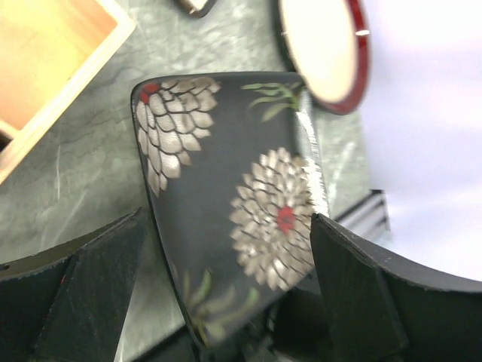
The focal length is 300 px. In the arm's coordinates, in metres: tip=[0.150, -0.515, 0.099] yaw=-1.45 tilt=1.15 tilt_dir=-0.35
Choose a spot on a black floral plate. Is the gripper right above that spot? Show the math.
Black floral plate: pixel (224, 171)
Going straight down, the gripper lands at: (158, 213)
Error right in the picture ≈ 0.062 m
Error up in the picture ≈ 0.034 m
Picture right, in the arm's axes = (cos(yaw), sin(yaw)) = (cos(-1.45), sin(-1.45)) = (0.121, -0.993)
Picture up, in the arm's axes = (-sin(yaw), cos(yaw)) = (0.993, 0.121)
Move = error right * picture right + error up * picture up = 0.062 * (0.121, -0.993) + 0.034 * (0.993, 0.121) = (0.041, -0.057) m
New position = tip + move = (0.150, -0.515) + (0.041, -0.057) = (0.191, -0.572) m
Distance to move = sqrt(0.041^2 + (-0.057)^2) = 0.070 m
Lined up (within 0.02 m)? 0.070 >= 0.02, so no
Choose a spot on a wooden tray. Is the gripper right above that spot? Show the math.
Wooden tray: pixel (57, 41)
Going straight down, the gripper lands at: (158, 213)
Error right in the picture ≈ -0.061 m
Error up in the picture ≈ 0.100 m
Picture right, in the arm's axes = (cos(yaw), sin(yaw)) = (cos(-1.45), sin(-1.45)) = (0.121, -0.993)
Picture up, in the arm's axes = (-sin(yaw), cos(yaw)) = (0.993, 0.121)
Move = error right * picture right + error up * picture up = -0.061 * (0.121, -0.993) + 0.100 * (0.993, 0.121) = (0.092, 0.073) m
New position = tip + move = (0.150, -0.515) + (0.092, 0.073) = (0.242, -0.442) m
Distance to move = sqrt(0.092^2 + 0.073^2) = 0.117 m
Lined up (within 0.02 m)? 0.117 >= 0.02, so no
